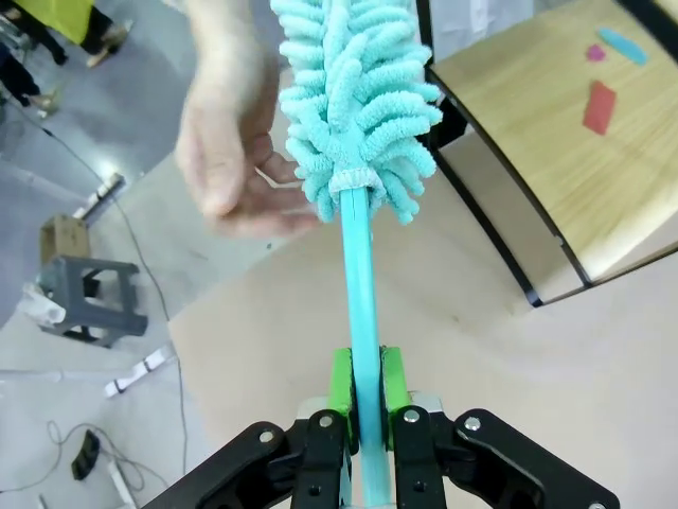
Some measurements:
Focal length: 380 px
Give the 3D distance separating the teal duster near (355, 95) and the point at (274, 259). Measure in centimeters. The vector from the teal duster near (355, 95) to the point at (274, 259) has a length of 34.0 cm.
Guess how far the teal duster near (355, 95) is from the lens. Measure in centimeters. Along the camera's viewing axis, the teal duster near (355, 95) is 12.4 cm out.
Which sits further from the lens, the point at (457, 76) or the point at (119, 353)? As for the point at (119, 353) and the point at (457, 76), the farther away is the point at (119, 353).
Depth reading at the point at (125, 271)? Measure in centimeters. Measured from the camera, the point at (125, 271) is 156.0 cm away.
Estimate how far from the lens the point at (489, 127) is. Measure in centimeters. The point at (489, 127) lies at roughly 25.1 cm from the camera.
